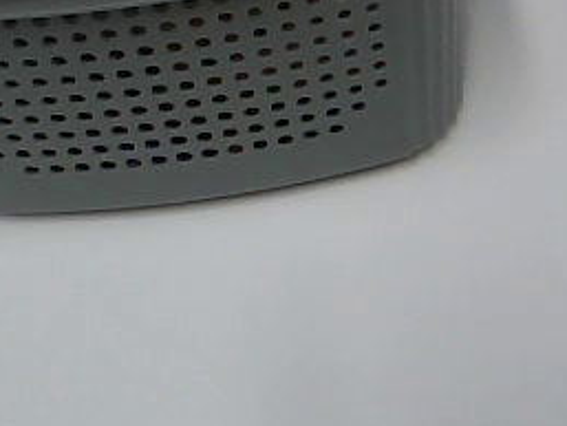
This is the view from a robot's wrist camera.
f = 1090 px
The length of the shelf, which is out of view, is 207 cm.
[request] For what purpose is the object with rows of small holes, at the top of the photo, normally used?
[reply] It appears to be a basket, which is normally used for storing or carrying items.
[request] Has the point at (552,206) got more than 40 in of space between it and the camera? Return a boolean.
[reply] false
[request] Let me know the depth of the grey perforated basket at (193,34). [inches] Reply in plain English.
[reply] Maybe 14.9 in.
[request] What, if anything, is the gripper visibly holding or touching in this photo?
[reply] Nothing visible; no gripper in view
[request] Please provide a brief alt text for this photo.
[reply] Grey perforated basket on a plain white surface
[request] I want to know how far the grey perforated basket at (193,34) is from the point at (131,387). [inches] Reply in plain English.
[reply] Somewhere around 5.4 in.
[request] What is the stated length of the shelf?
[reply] 207 cm
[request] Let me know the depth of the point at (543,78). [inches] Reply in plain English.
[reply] 19.0 in from the camera.
